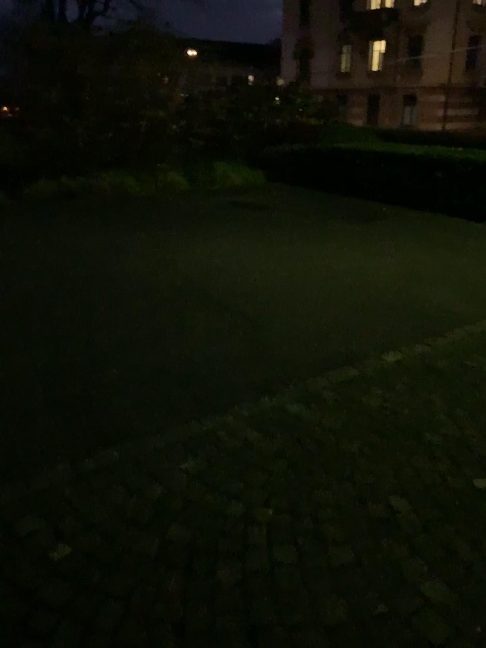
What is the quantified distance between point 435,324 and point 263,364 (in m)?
1.35

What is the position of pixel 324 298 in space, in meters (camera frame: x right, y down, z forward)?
(0.63, -0.14, 4.14)

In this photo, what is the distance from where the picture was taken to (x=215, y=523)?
74.8 inches

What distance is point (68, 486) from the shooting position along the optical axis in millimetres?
2078

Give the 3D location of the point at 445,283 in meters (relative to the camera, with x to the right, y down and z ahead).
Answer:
(1.70, -0.28, 4.55)

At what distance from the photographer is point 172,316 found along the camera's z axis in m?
3.76

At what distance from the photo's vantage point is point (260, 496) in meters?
2.04

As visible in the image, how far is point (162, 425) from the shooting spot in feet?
8.18

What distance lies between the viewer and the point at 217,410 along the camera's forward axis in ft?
8.65

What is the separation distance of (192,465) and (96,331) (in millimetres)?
1543

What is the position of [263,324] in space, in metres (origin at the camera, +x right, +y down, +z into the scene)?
(0.14, 0.05, 3.66)

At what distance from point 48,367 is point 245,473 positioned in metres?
1.40

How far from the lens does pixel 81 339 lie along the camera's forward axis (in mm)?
3359

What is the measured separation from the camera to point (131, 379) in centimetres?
288

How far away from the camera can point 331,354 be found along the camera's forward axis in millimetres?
3244
